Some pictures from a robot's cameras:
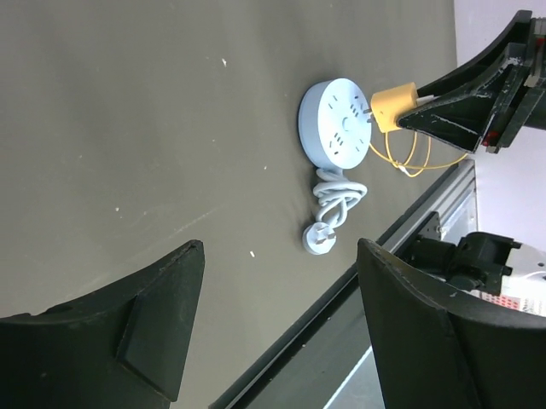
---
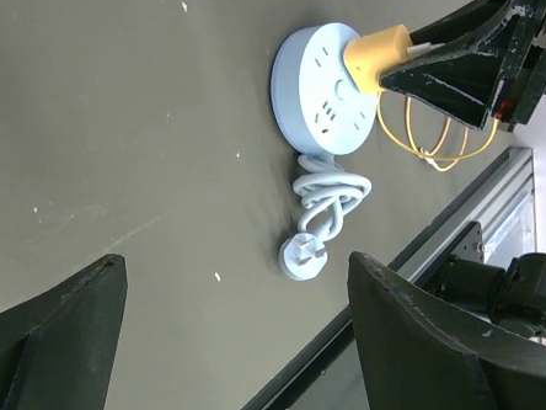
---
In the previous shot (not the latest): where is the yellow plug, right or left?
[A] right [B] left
[A] right
